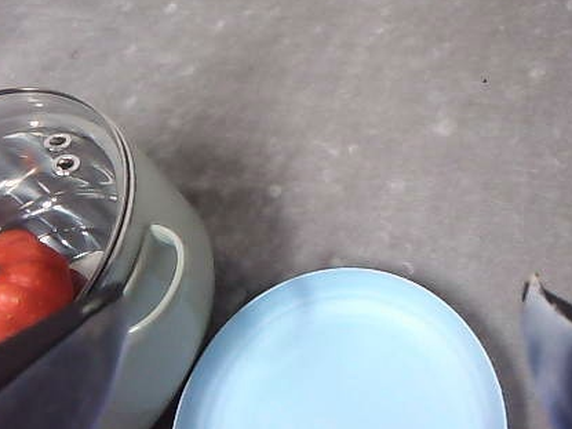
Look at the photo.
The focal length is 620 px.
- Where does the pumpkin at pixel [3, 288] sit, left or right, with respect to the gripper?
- Left.
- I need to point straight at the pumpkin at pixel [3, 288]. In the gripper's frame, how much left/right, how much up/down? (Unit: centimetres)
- 19.3 cm left, 12.5 cm down.
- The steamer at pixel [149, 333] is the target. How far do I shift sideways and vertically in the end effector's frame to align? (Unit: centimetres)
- 9.0 cm left, 11.8 cm down.
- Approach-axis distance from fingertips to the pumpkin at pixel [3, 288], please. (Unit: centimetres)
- 21.1 cm.
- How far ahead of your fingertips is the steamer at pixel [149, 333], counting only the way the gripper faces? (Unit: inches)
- 6.1 in.
